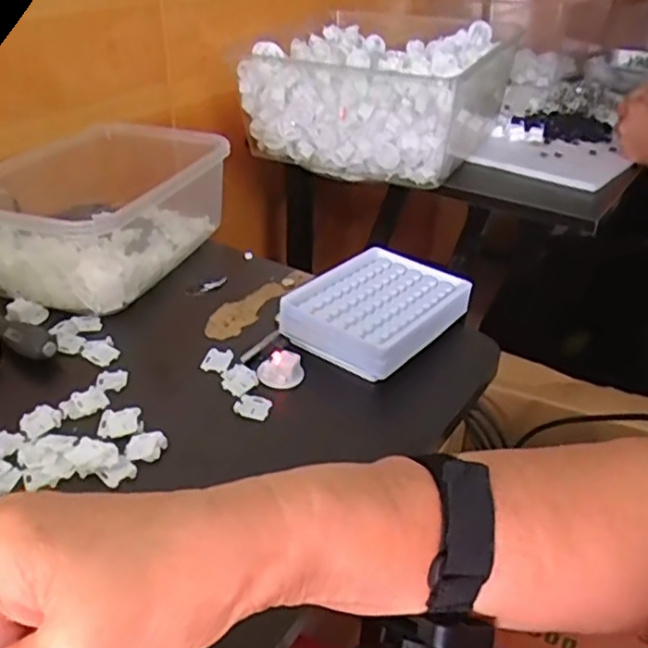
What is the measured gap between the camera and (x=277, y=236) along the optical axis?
1.01 metres

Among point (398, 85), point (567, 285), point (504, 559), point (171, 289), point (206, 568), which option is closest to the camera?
point (206, 568)

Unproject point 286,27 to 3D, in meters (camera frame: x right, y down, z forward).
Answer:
(-0.052, -0.411, 0.914)

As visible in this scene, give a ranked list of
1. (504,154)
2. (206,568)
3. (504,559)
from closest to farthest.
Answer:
(206,568) → (504,559) → (504,154)

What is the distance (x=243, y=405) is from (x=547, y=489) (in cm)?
22.4

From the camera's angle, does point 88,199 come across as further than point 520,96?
No

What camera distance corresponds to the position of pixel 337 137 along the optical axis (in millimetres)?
771

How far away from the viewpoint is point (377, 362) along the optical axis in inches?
18.10

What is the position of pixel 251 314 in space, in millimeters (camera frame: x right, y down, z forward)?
(-60, -8, 550)

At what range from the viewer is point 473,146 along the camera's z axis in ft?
2.90

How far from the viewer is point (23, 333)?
1.598ft

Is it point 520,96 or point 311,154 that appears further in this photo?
point 520,96

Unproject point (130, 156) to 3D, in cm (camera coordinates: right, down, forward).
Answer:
(-20.4, -17.6, 69.7)

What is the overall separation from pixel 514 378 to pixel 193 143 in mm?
450

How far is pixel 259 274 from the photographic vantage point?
1.992ft

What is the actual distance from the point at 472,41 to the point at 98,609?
835 millimetres

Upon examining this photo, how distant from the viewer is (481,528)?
0.26 m

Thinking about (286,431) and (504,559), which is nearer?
(504,559)

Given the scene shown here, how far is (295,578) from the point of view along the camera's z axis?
23.1cm

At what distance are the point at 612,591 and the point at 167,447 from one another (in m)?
0.26

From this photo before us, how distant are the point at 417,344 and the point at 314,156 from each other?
39.1cm

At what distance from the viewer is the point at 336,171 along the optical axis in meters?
0.81

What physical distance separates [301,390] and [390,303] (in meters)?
0.10
